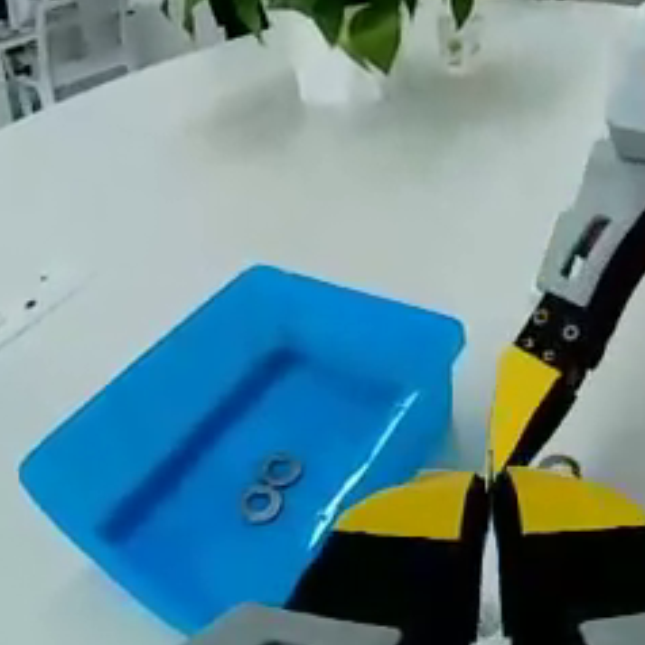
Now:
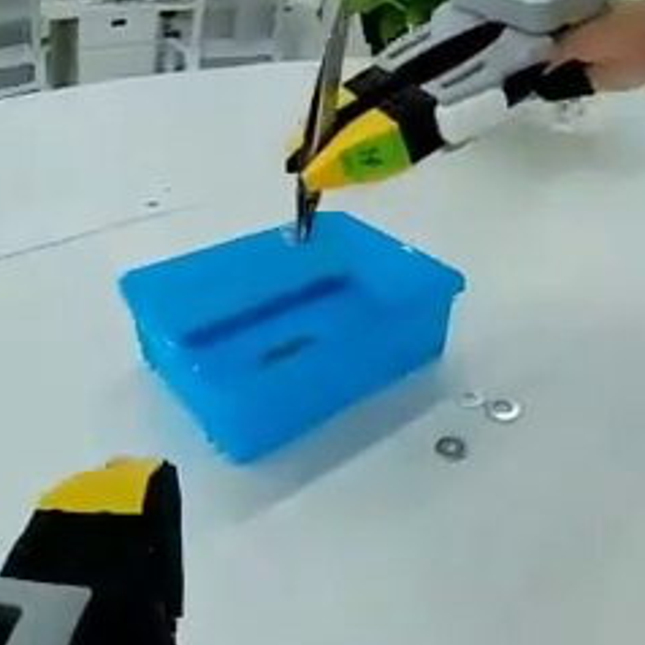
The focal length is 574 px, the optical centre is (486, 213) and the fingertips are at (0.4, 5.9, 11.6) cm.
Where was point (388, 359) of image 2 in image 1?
[407, 452]
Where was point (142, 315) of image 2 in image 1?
[57, 509]
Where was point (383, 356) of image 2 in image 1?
[400, 451]
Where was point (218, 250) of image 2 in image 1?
[121, 376]
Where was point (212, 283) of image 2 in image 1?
[130, 421]
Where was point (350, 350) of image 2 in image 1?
[355, 459]
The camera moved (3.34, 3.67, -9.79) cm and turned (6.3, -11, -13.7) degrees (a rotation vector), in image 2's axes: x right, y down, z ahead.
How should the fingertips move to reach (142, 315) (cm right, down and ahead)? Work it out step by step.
Match in image 1: (57, 509)
Lens distortion: too large to triangulate
Depth ≈ 24.5 cm
Right of the camera ≈ -17.1 cm
Down from the camera ≈ 5.1 cm
Offset = (right, down, depth) − fingertips = (-17.1, 5.1, 24.5) − (0.4, 5.9, 11.6) = (-17.5, -0.8, 12.9) cm
Between the fingers? no
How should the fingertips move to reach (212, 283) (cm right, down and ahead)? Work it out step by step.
Match in image 1: (130, 421)
Lens distortion: too large to triangulate
Depth ≈ 31.7 cm
Right of the camera ≈ -16.5 cm
Down from the camera ≈ 4.2 cm
Offset = (right, down, depth) − fingertips = (-16.5, 4.2, 31.7) − (0.4, 5.9, 11.6) = (-16.9, -1.7, 20.1) cm
Between the fingers? no
